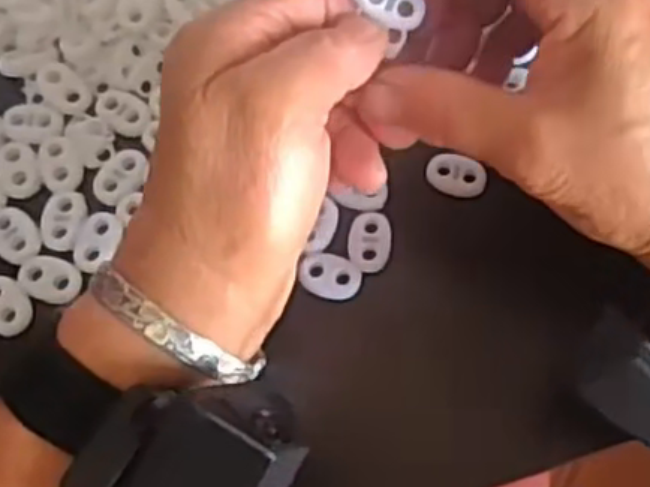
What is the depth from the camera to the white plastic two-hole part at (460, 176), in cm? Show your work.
Opposite edges: (425, 175), (487, 175)
Actual size across the line of sight ~ 2.3 cm
Size in the image = 487 - 425 = 62 px
Focal length ~ 930 px
Depth = focal length * actual size / size in the image = 930 * 2.3 / 62 = 34.5 cm
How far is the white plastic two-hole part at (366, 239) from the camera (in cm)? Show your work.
Opposite edges: (369, 212), (369, 274)
Actual size across the line of sight ~ 2.3 cm
Size in the image = 274 - 212 = 62 px
Depth = focal length * actual size / size in the image = 930 * 2.3 / 62 = 34.5 cm
